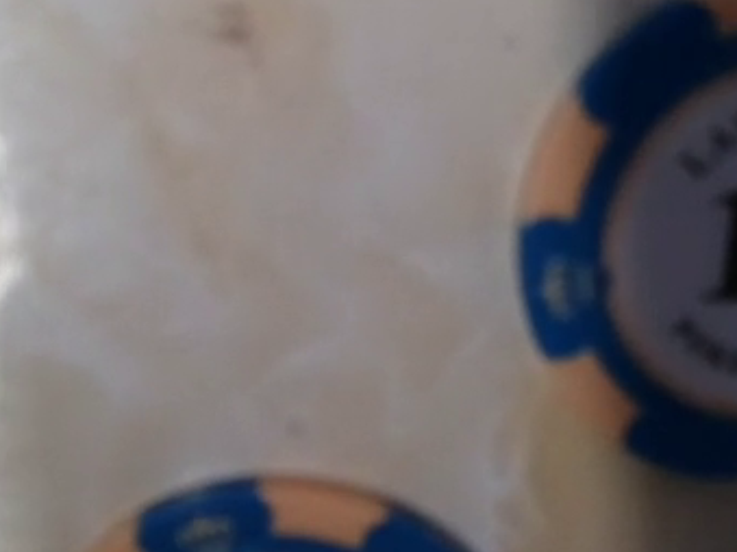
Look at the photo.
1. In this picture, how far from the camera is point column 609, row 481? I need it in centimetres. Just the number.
8.9
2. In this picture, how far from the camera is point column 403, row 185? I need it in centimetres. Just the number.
8.1
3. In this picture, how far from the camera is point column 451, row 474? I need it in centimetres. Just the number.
8.9
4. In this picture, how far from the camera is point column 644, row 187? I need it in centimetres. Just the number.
7.9
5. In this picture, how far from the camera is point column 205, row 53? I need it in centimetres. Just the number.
7.7
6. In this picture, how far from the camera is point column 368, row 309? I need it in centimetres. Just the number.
8.4
